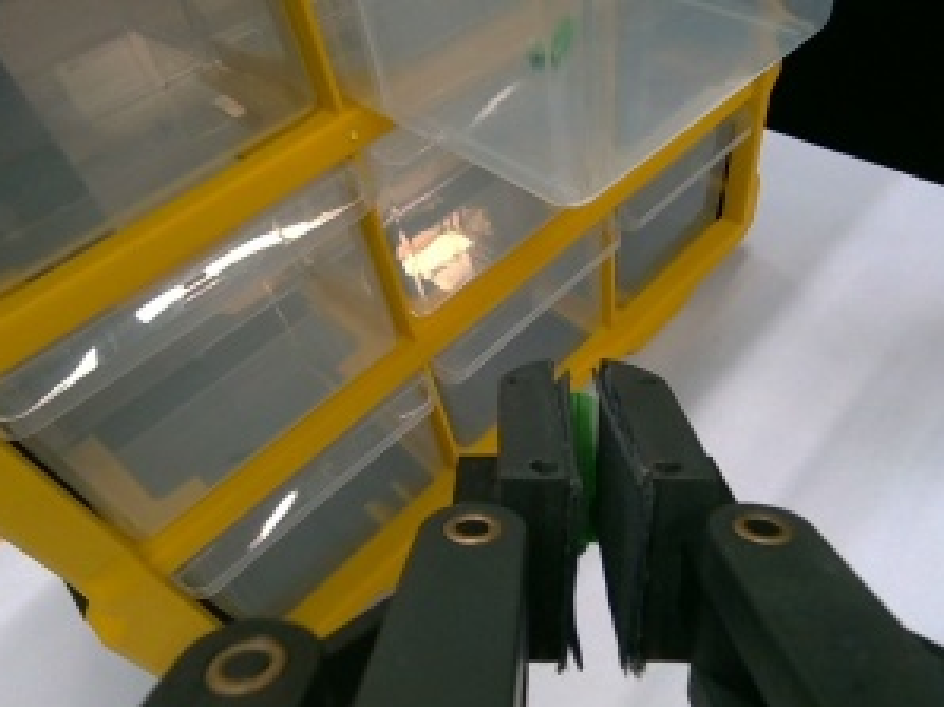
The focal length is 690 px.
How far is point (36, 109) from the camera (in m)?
0.145
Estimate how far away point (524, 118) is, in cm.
14.6
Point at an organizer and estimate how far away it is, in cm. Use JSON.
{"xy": [150, 404], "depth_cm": 19.9}
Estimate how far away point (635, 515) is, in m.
0.081
